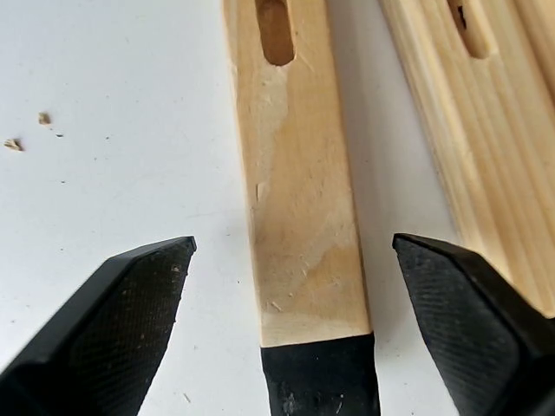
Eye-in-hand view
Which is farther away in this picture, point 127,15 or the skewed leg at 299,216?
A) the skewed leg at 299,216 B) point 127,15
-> B
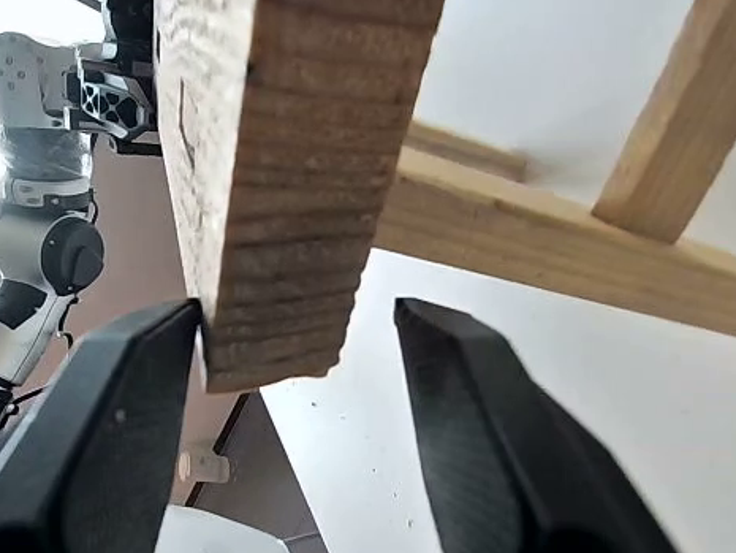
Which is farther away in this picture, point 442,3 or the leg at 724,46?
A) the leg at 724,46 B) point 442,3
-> A
